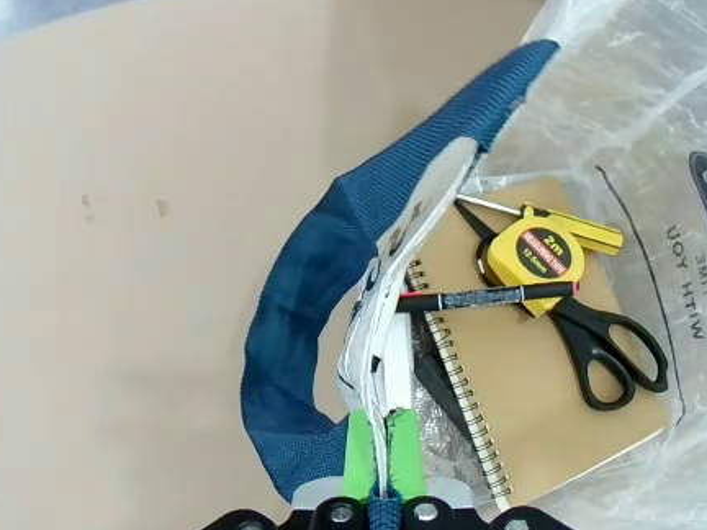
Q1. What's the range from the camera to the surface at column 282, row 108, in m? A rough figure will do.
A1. 0.41 m

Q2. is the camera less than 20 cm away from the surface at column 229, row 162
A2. no

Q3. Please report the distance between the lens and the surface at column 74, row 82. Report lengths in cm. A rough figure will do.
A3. 39 cm

